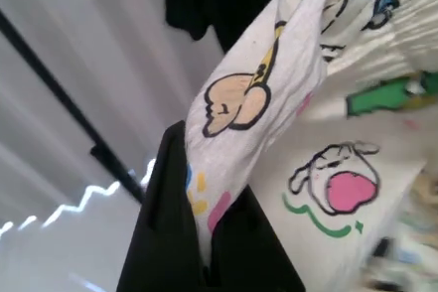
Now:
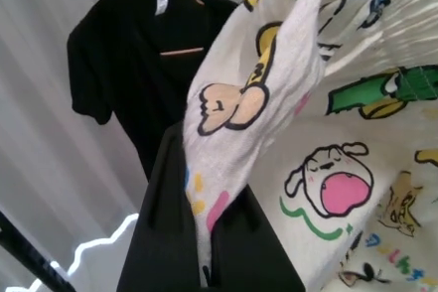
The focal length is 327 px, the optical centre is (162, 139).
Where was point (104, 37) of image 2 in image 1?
out of view
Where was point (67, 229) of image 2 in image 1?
[141, 143]
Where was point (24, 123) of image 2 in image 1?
[107, 34]
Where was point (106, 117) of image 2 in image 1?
[202, 32]
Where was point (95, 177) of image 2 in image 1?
[174, 94]
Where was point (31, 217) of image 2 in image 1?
[111, 128]
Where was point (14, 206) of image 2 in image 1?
[96, 116]
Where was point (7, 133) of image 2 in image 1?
[91, 44]
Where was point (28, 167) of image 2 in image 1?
[110, 80]
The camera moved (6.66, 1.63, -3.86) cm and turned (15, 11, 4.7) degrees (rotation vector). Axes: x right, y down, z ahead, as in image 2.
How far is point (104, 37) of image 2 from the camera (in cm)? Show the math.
Same point in image 1: out of view, so can't triangulate
Depth ~ 62.1 cm
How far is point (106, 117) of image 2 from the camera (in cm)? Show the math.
Same point in image 1: (202, 32)
Lens distortion: small
Without the rotation = (202, 32) rotated by (-15, -11, -4.7) degrees = (133, 121)
Disparity in x = 133 - 106 = 27 px
Pixels from centre = 133 - 162 = -29 px
Depth = (focal length * move right - pixels from centre * move ahead) / disparity = (327 * 6.66 - (-29) * (-3.86)) / 27 = (2177.82 - 111.94) / 27 = 2065.88 / 27 = 76.5 cm
